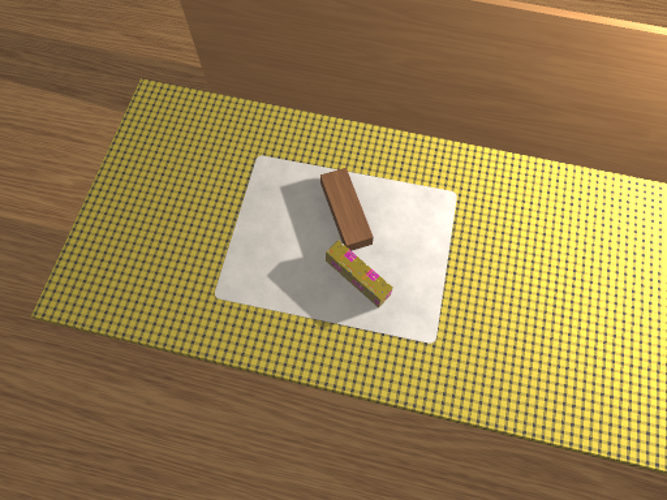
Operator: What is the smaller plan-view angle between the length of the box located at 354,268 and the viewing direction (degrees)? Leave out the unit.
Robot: 47
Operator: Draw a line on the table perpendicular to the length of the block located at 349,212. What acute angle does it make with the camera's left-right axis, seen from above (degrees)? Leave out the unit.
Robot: 19
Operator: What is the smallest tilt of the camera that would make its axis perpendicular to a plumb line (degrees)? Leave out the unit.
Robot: 68
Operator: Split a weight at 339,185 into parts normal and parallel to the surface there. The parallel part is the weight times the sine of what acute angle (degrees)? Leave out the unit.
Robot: 0
